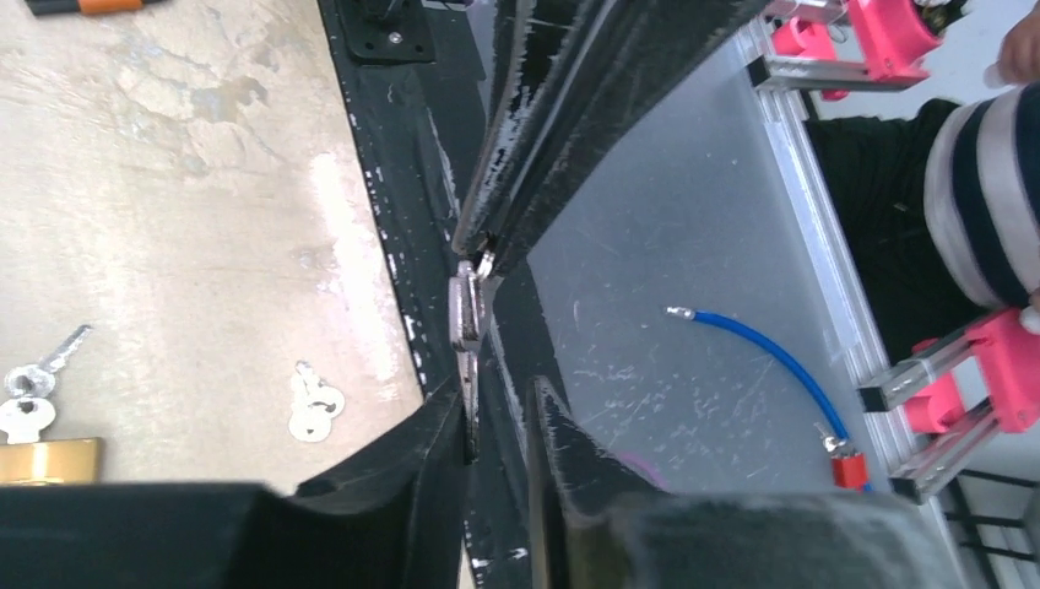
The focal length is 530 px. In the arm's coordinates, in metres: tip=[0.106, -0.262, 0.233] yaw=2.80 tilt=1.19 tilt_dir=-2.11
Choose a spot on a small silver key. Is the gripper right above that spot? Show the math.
Small silver key: at (27, 414)
Going straight down, the gripper lands at: (353, 427)
Gap right in the picture ≈ -0.159 m
Gap up in the picture ≈ 0.001 m
Picture right, in the arm's axes = (cos(yaw), sin(yaw)) = (cos(2.80), sin(2.80)) = (-0.942, 0.335)
Picture up, in the arm's axes = (-sin(yaw), cos(yaw)) = (-0.335, -0.942)
Move = gap right · picture right + gap up · picture up = -0.159 · (-0.942, 0.335) + 0.001 · (-0.335, -0.942) = (0.149, -0.054) m
Target = tip + move = (0.106, -0.262) + (0.149, -0.054) = (0.255, -0.316) m
Distance to move = √(0.149² + (-0.054)²) = 0.158 m
Lined up (within 0.02 m)? 0.158 ≥ 0.02, so no
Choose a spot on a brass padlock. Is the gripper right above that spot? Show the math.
Brass padlock: at (63, 460)
Going straight down, the gripper lands at: (353, 427)
Gap right in the picture ≈ -0.139 m
Gap up in the picture ≈ -0.022 m
Picture right, in the arm's axes = (cos(yaw), sin(yaw)) = (cos(2.80), sin(2.80)) = (-0.942, 0.335)
Picture up, in the arm's axes = (-sin(yaw), cos(yaw)) = (-0.335, -0.942)
Move = gap right · picture right + gap up · picture up = -0.139 · (-0.942, 0.335) + (-0.022) · (-0.335, -0.942) = (0.138, -0.026) m
Target = tip + move = (0.106, -0.262) + (0.138, -0.026) = (0.244, -0.288) m
Distance to move = √(0.138² + (-0.026)²) = 0.140 m
Lined up (within 0.02 m)? 0.140 ≥ 0.02, so no
